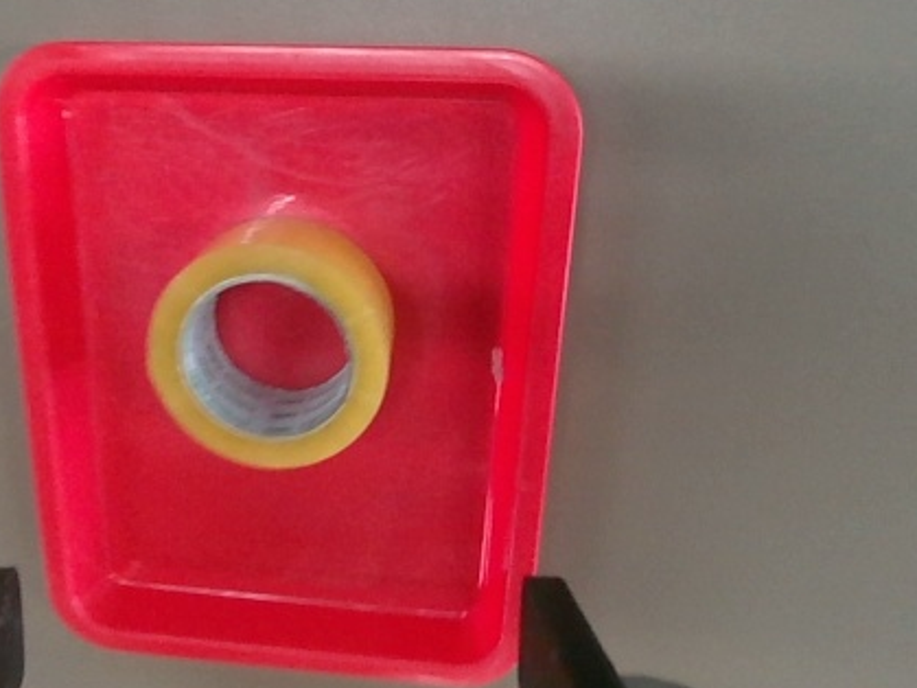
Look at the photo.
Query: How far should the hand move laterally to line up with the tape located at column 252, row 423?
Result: left: 26mm
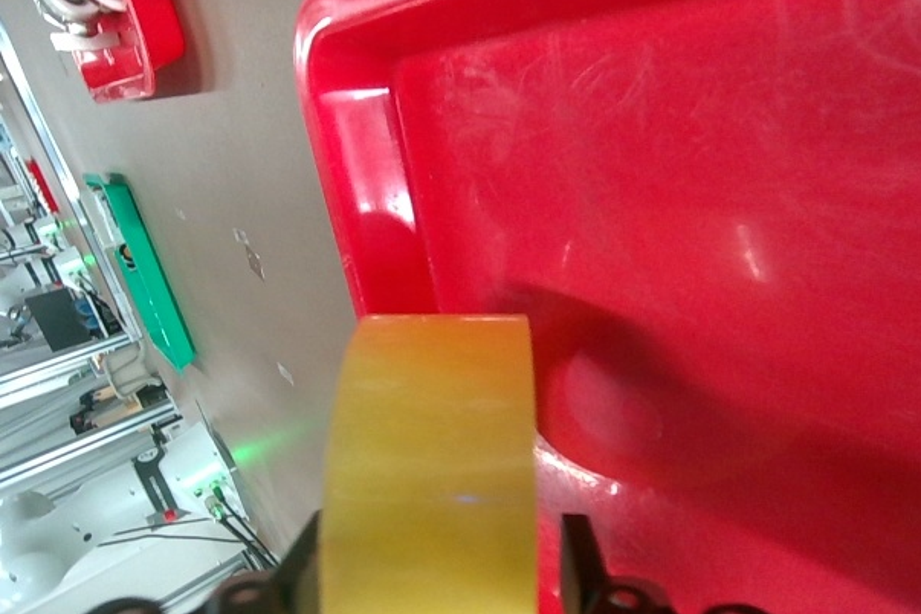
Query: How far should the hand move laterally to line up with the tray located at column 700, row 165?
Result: right: 59mm
